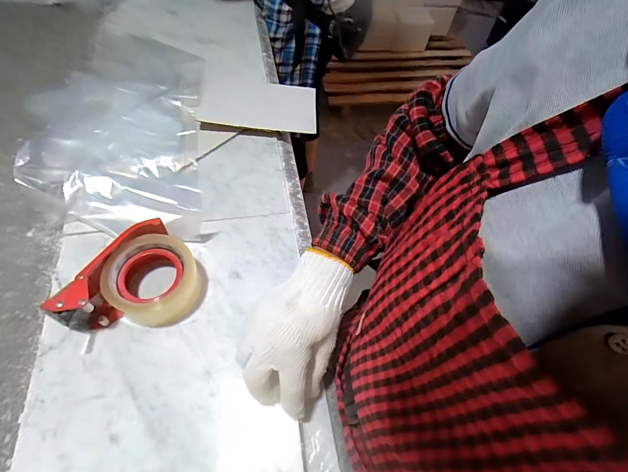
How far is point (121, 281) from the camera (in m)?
0.365
